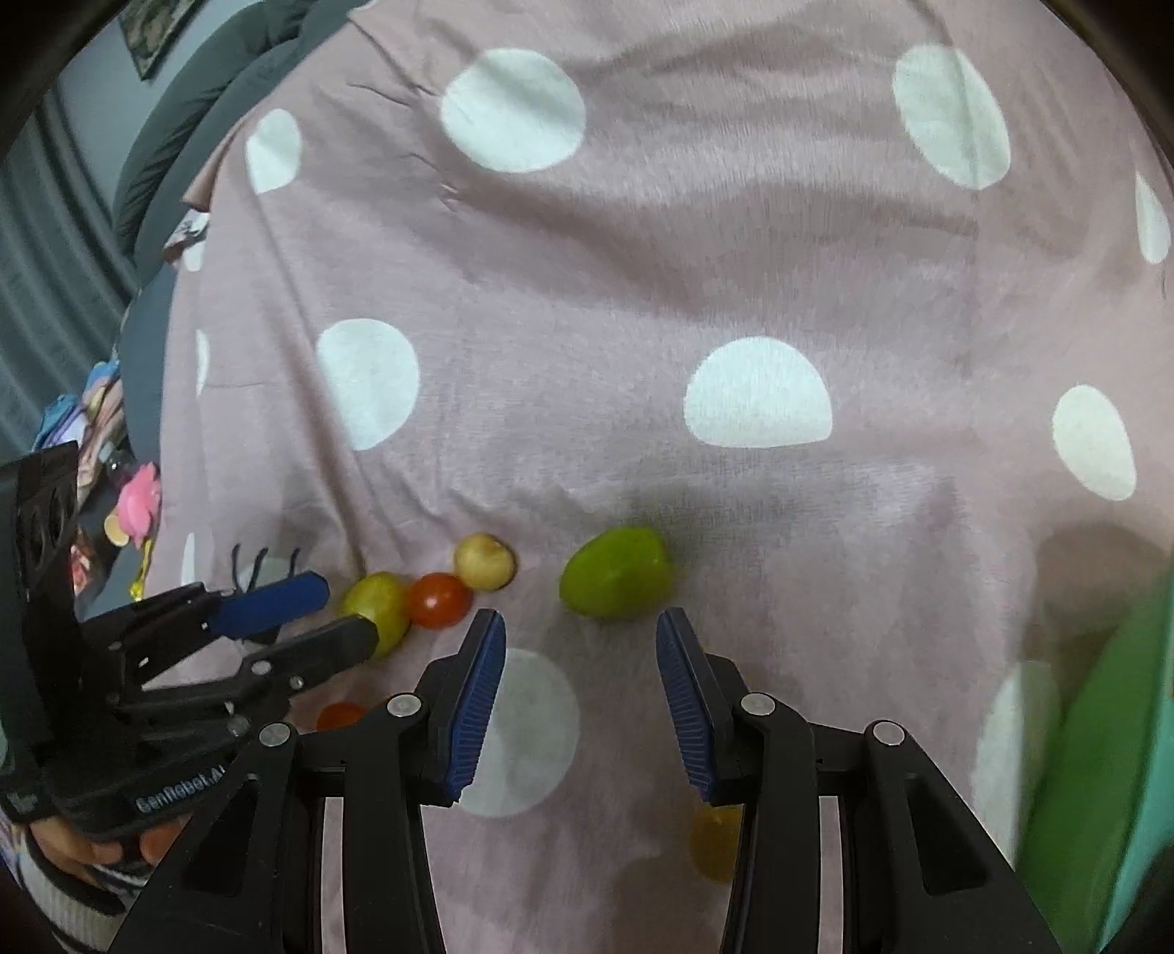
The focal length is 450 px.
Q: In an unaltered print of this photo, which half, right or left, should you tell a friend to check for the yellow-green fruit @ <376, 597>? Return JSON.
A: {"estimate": "left"}
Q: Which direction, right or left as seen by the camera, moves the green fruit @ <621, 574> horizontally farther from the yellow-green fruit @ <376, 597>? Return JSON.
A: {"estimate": "right"}
